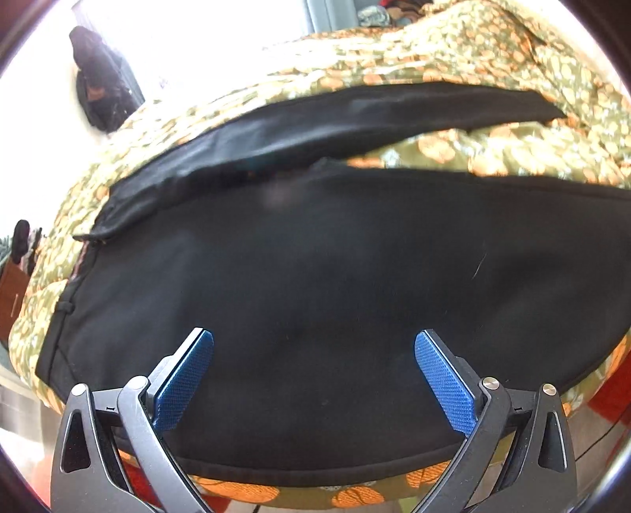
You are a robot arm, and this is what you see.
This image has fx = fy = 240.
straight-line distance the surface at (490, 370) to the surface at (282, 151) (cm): 26
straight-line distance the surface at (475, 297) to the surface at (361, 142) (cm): 19
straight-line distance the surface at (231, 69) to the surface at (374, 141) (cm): 95
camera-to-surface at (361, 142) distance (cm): 23
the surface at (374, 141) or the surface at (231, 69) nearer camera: surface at (374, 141)
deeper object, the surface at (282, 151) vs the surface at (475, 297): surface at (282, 151)
